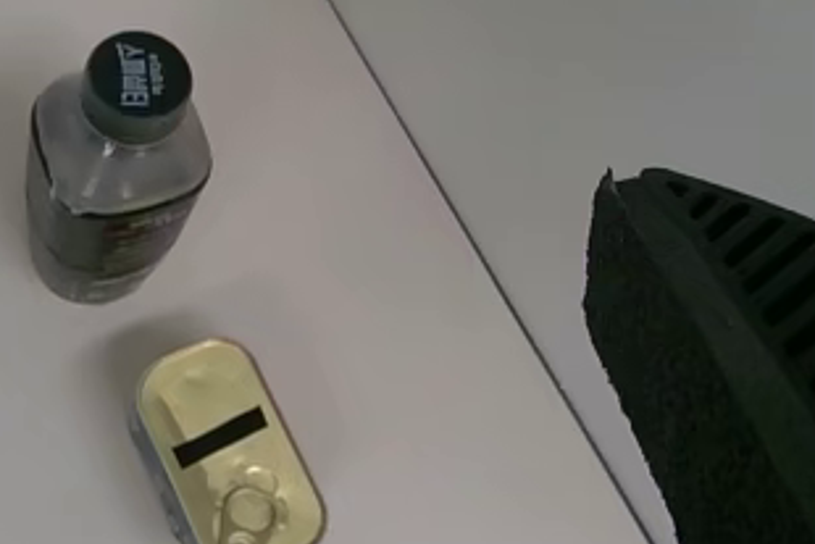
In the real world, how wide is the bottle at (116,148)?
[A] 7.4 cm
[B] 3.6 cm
A
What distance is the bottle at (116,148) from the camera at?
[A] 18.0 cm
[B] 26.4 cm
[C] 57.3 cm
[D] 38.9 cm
D
